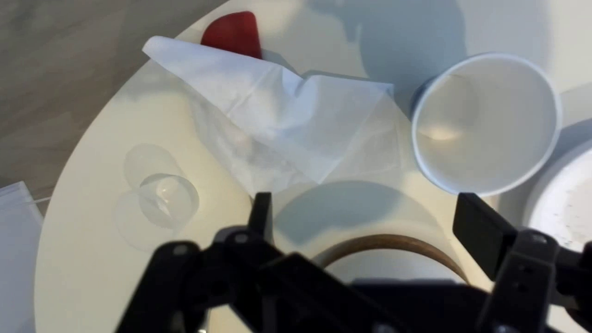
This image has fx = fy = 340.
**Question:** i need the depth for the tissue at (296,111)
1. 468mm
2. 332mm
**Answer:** 2

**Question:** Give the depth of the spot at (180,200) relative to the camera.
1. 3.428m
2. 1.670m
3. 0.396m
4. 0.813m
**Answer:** 3

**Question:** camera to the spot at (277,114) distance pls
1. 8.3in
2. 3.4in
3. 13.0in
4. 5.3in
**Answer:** 3

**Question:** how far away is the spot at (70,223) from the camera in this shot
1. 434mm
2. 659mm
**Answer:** 1

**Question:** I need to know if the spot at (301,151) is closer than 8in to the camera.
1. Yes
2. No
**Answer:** 2

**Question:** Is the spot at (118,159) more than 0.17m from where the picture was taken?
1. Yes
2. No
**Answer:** 1

